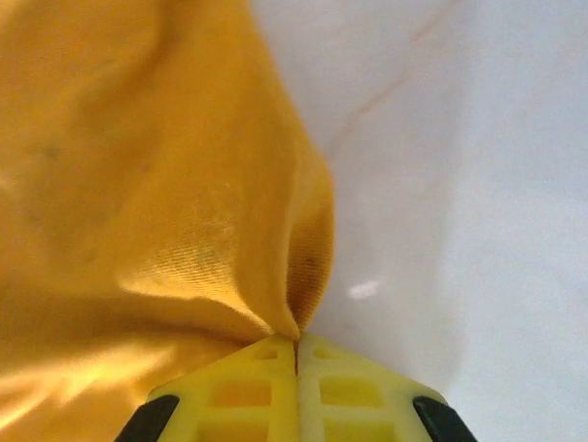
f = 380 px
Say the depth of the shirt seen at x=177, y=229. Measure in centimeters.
11.7

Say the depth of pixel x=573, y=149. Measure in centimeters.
13.7

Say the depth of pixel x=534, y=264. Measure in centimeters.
14.8

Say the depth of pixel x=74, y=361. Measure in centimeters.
12.3

